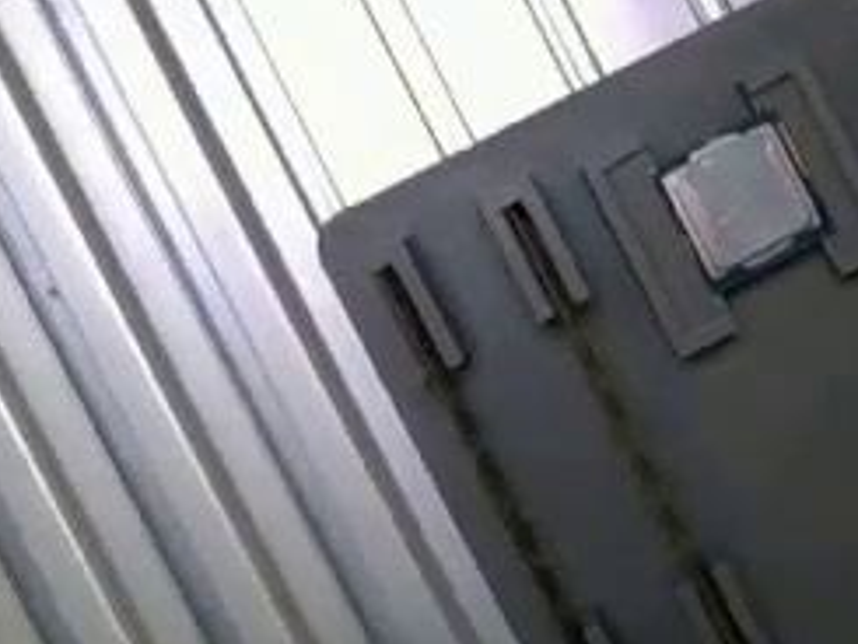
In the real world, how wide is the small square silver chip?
Something like 32 mm.
